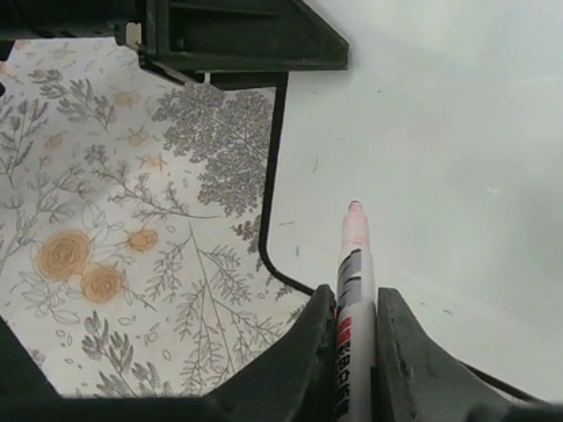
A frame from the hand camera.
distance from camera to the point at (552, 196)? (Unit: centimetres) ~24.8cm
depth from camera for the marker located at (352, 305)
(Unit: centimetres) ~13.9cm
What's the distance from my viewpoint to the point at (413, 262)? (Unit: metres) ~0.305m
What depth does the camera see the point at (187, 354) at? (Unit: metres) ~0.370m
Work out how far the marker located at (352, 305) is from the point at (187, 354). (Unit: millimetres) ~251mm
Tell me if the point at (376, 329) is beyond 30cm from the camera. No
